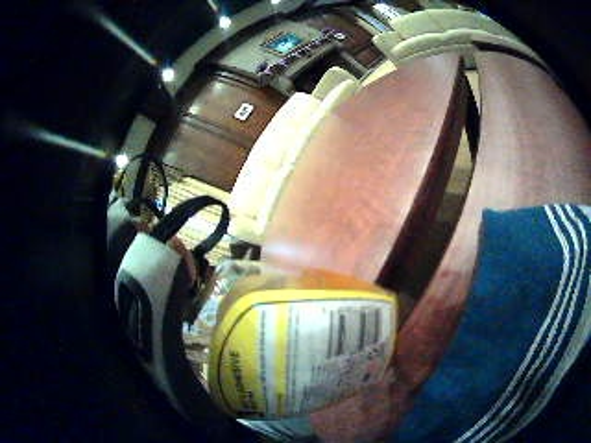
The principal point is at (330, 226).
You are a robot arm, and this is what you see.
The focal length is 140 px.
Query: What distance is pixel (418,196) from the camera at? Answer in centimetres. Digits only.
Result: 9.8
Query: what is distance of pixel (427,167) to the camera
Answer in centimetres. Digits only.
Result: 9.4
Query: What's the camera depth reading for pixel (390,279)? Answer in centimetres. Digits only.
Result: 10.8
